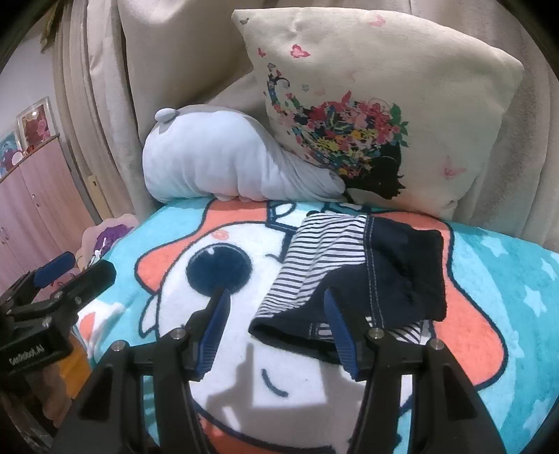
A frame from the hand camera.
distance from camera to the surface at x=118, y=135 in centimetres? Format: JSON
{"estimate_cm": 38.5}

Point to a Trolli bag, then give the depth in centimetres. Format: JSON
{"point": null, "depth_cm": null}

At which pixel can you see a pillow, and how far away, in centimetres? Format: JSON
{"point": [401, 87], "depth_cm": 15.2}

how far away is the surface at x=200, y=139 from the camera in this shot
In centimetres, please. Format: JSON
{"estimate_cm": 31.3}

